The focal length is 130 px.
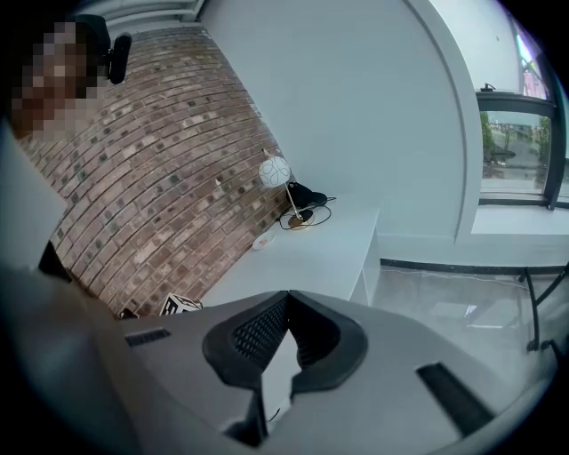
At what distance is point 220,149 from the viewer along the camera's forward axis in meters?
0.633

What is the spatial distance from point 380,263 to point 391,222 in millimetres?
421

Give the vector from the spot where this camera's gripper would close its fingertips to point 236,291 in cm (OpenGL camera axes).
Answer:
(-21.3, -22.5, -40.3)

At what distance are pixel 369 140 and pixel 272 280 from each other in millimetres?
804

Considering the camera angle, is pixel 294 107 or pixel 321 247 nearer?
pixel 321 247

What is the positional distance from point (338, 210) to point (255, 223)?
0.474 m

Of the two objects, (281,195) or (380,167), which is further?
(281,195)

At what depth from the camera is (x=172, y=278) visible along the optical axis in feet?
1.573

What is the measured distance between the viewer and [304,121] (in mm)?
688

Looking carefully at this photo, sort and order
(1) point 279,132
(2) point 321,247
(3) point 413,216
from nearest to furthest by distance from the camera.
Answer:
(2) point 321,247
(3) point 413,216
(1) point 279,132

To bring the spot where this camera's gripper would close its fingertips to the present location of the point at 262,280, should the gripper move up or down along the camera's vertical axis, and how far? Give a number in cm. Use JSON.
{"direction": "down", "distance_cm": 16.3}

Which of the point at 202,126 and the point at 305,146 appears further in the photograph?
the point at 305,146

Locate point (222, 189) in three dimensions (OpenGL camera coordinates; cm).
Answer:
(-34.5, 18.4, -65.4)

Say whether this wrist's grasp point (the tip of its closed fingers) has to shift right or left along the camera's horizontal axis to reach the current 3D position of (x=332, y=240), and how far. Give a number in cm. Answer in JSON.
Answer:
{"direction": "right", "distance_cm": 17.4}

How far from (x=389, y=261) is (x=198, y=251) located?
4.294 ft

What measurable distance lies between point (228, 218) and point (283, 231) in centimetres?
30.6

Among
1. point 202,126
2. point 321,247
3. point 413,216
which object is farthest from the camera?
point 413,216

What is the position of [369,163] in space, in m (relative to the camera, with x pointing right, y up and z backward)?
(0.445, 0.336, -0.644)

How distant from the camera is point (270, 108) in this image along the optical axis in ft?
2.399

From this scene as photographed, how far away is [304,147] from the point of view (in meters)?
0.802

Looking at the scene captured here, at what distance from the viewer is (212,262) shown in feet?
2.033

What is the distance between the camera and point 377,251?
0.843 metres

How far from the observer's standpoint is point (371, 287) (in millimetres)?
763

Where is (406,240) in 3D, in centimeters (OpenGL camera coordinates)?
(81.2, -10.8, -75.1)

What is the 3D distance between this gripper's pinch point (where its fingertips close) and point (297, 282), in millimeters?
339

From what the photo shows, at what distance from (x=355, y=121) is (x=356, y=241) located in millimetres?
605

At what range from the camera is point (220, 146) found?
628mm
